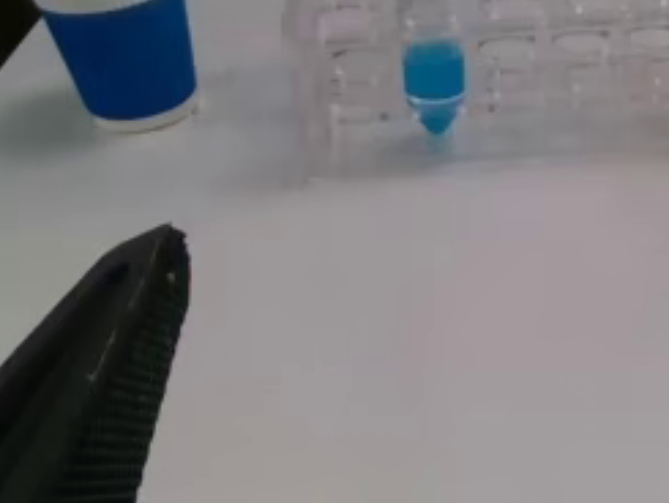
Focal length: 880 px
The scene depth at the blue tube near 432,36 is 390 millimetres.
The point at 481,444 lies at roughly 281 millimetres from the camera.
In terms of distance to the camera, between the point at 249,403 and the point at 394,39 the larger belongs to the point at 394,39.
The range from the camera to the point at 451,69 is 392 millimetres.
From where the picture was taken, the point at 9,250 is about 409 millimetres away.
